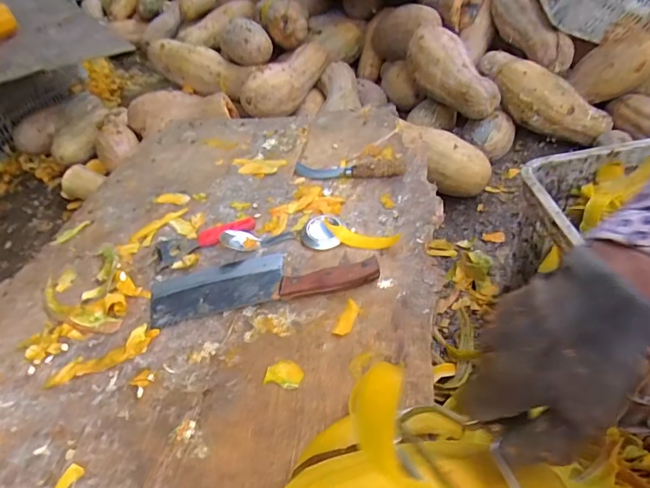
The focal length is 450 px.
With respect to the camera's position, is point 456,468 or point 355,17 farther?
point 355,17

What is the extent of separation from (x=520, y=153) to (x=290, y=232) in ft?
2.145

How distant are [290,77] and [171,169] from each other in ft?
1.337

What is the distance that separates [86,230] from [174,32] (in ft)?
3.688

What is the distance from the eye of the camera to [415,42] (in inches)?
37.69

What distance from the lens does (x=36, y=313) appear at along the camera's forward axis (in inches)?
22.29

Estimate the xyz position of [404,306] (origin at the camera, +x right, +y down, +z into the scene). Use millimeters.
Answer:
(91, 72, 519)

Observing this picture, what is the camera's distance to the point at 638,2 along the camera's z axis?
0.829 meters

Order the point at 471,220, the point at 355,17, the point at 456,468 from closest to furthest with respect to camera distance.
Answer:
the point at 456,468 → the point at 471,220 → the point at 355,17

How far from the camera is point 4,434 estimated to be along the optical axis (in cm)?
46.0

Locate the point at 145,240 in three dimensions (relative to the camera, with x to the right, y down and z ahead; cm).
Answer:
(-26.0, -0.5, 65.4)

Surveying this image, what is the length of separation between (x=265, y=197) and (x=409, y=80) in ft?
1.978

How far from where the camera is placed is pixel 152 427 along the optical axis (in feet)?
1.483

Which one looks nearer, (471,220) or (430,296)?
(430,296)

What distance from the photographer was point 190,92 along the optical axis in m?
1.207

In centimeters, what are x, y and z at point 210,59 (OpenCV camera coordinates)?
(-29.0, -46.7, 114.3)

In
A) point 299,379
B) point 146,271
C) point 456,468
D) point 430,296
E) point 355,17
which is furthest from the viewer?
point 355,17

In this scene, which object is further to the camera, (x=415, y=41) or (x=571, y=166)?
(x=415, y=41)

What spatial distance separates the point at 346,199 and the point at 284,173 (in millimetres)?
121

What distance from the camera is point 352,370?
0.475m

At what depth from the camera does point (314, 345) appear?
1.646 feet

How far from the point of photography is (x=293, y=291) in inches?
21.19

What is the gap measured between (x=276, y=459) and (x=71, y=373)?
0.848ft
